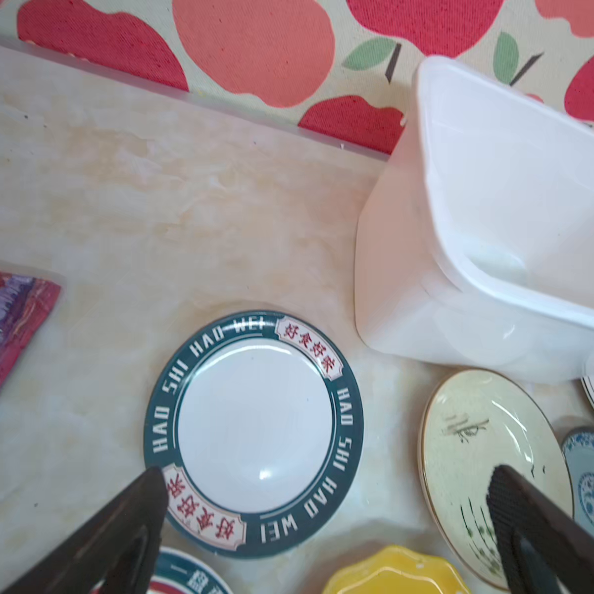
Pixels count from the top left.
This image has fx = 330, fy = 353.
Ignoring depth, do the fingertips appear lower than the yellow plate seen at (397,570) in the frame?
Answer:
No.
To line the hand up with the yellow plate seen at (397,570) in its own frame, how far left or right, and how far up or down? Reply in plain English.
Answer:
The in-plane displacement from the gripper axis to the yellow plate seen at (397,570) amounts to 2.1 inches right and 8.6 inches down.
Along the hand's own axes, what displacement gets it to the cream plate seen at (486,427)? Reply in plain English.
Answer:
The fingertips will meet the cream plate seen at (486,427) after a gripper-frame move of 6.6 inches right, 7.7 inches down and 7.6 inches forward.
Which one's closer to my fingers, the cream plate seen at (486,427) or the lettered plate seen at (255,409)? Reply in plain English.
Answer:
The lettered plate — that one's closer.
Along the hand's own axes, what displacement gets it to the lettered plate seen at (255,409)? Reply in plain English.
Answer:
Measured from the fingertips in the gripper's own frame, the lettered plate seen at (255,409) lies 2.6 inches left, 5.1 inches down and 6.0 inches forward.
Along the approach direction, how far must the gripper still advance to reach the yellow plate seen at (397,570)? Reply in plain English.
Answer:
Approximately 3.2 inches.
